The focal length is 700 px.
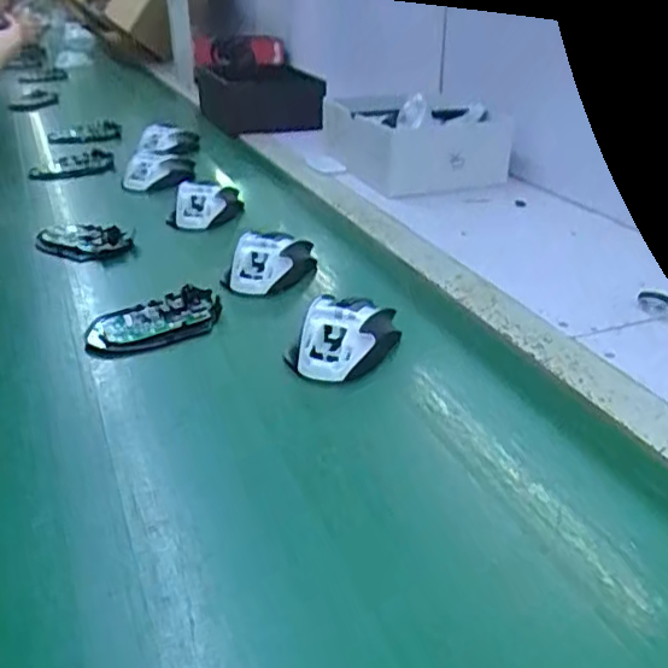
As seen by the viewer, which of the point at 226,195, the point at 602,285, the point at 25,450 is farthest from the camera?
the point at 226,195

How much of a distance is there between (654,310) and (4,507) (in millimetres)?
546

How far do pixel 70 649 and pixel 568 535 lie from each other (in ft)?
0.874

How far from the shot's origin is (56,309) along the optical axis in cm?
62.4

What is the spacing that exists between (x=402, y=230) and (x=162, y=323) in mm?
334

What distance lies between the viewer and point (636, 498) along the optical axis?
1.382ft

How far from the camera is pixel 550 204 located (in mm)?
915

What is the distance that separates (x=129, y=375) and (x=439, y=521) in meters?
0.263

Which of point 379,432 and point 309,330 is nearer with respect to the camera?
point 379,432

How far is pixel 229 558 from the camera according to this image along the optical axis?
37.4cm

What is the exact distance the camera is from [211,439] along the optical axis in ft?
1.520

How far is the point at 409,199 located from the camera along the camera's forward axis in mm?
911

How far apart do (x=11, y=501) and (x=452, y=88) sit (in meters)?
0.970

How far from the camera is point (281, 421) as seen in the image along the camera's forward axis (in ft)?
1.618

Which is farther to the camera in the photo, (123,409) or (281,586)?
(123,409)

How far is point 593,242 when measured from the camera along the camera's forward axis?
807 mm

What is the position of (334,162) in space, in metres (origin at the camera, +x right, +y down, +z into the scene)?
(0.001, -0.259, 1.055)

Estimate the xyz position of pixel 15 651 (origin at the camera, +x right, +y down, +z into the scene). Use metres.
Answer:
(-0.155, 0.155, 0.341)

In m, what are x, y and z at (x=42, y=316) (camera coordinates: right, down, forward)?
(-0.258, -0.015, 0.619)

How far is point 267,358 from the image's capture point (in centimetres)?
56.2

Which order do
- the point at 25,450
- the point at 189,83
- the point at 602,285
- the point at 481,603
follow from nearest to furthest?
the point at 481,603 < the point at 25,450 < the point at 602,285 < the point at 189,83

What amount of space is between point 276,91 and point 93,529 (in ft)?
3.052
